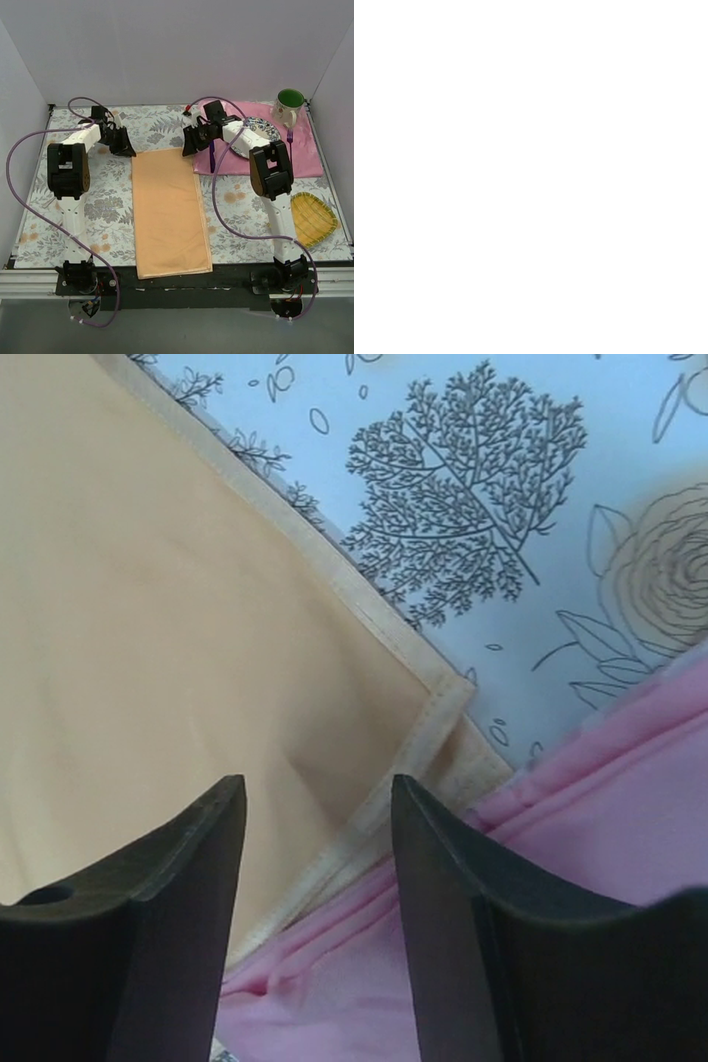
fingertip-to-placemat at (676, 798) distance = 0.082m
